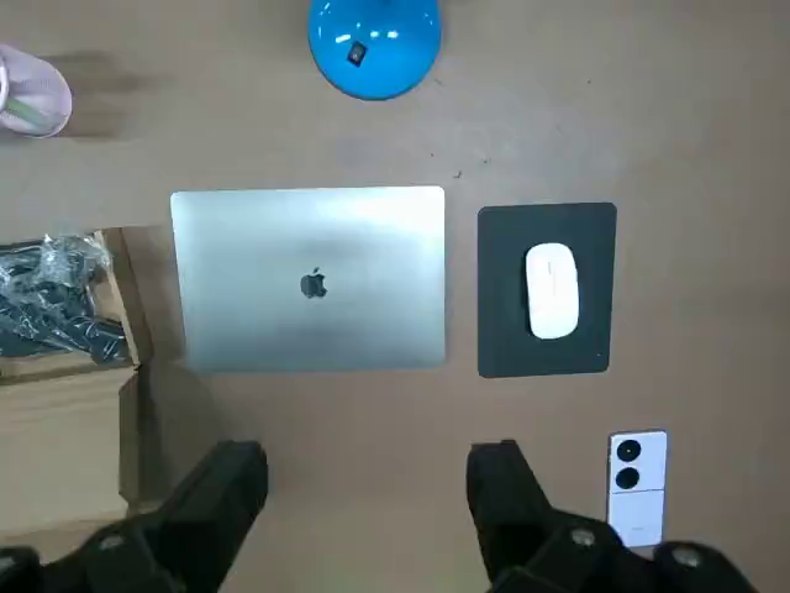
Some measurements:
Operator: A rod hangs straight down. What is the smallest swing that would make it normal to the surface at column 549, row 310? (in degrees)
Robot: 8
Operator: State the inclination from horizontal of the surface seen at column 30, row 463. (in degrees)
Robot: 20
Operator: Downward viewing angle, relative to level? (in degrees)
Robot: 79
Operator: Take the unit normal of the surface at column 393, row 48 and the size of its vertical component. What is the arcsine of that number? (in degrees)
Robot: 87
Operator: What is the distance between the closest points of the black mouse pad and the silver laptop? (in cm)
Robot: 4.0
